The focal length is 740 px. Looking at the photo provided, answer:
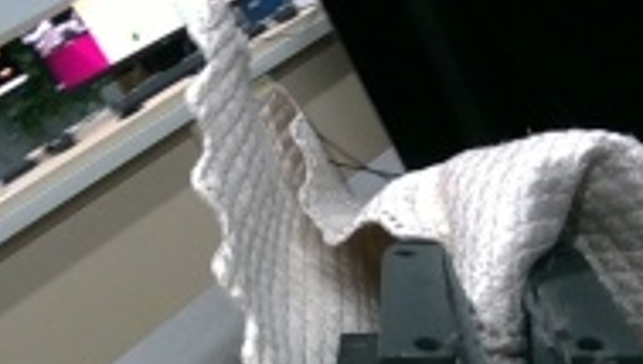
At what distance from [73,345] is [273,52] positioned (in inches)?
31.45

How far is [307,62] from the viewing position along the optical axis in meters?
1.863

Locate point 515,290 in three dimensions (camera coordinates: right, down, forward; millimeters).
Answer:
(24, 14, 90)

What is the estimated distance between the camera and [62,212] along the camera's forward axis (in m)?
1.606

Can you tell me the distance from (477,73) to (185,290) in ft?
2.718

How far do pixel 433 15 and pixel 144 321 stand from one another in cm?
92.4

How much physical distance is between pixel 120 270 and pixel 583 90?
105.9 centimetres

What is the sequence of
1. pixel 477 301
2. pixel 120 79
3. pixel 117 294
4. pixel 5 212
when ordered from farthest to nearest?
pixel 120 79 → pixel 117 294 → pixel 5 212 → pixel 477 301

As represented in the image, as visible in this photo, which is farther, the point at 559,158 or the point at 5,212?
the point at 5,212

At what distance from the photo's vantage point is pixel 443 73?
160.2 cm

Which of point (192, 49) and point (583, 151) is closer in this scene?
point (583, 151)

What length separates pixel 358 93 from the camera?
1931 mm

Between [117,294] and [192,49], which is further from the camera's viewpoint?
[192,49]

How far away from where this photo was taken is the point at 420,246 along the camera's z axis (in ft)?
0.345

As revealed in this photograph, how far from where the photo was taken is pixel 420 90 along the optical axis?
1659mm

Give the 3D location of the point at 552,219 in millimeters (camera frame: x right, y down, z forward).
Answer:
(31, 5, 95)

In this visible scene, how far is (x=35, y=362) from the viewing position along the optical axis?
1.592 metres

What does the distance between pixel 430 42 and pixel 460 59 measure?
75 millimetres

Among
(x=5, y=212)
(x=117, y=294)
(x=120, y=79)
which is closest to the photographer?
(x=5, y=212)

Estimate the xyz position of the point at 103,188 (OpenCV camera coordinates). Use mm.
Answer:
(-455, 18, 1644)

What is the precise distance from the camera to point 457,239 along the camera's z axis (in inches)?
4.06

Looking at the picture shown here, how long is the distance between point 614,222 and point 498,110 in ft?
5.113

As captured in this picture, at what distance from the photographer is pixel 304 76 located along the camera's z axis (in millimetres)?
1862
